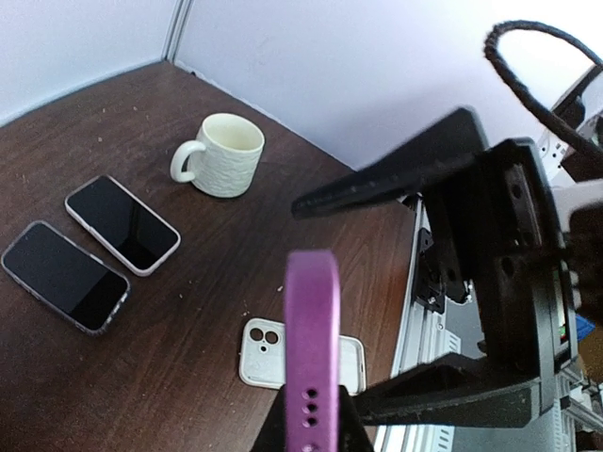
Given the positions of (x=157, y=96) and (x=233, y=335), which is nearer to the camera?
(x=233, y=335)

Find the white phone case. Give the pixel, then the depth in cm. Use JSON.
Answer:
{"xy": [259, 348], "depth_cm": 32.8}

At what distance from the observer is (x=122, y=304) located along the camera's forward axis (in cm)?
28.4

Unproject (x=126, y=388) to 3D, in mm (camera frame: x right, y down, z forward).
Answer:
(-171, 143, 239)

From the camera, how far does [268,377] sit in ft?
1.025

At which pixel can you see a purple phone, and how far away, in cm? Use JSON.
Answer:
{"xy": [311, 330], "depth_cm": 6.8}

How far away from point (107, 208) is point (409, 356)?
0.446 m

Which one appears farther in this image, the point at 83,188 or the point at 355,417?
the point at 83,188

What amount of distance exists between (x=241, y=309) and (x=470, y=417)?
0.956 ft

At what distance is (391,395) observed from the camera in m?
0.125

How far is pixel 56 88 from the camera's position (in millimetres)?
415

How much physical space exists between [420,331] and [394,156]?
40.9cm

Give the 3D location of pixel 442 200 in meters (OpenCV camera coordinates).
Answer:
(0.065, -0.018, 0.146)

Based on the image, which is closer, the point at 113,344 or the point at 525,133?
the point at 113,344

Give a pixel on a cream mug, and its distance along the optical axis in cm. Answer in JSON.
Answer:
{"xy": [220, 153], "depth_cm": 38.8}

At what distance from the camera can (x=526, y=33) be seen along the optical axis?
42.1 cm

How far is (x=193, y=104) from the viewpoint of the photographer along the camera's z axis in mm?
566

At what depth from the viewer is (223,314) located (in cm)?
33.9

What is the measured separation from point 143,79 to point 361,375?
678 mm

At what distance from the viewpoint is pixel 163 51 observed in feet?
2.135
